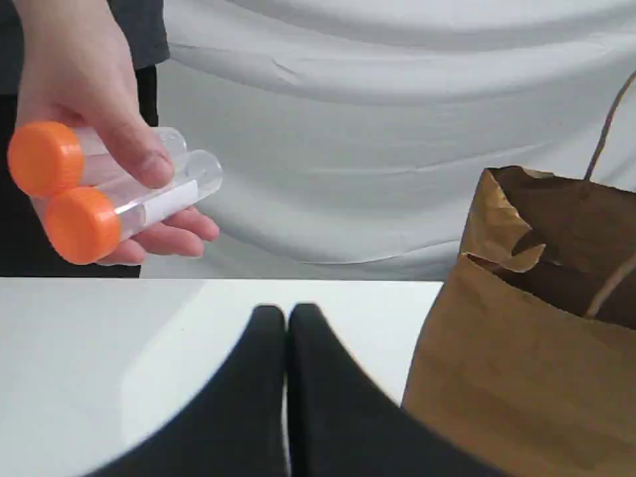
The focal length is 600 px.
the point at (x=200, y=89) depth (m) = 1.1
line length the point at (x=397, y=139) to the point at (x=200, y=89) (m) = 0.4
the point at (x=397, y=139) z distance from camera (m) = 1.3
the point at (x=240, y=216) camera distance (m) = 1.3
which nearer the point at (x=103, y=362) or the point at (x=163, y=264) = point at (x=103, y=362)
estimated depth of the point at (x=230, y=233) (m) = 1.4
distance the point at (x=230, y=233) to the point at (x=451, y=79) (m) = 0.6
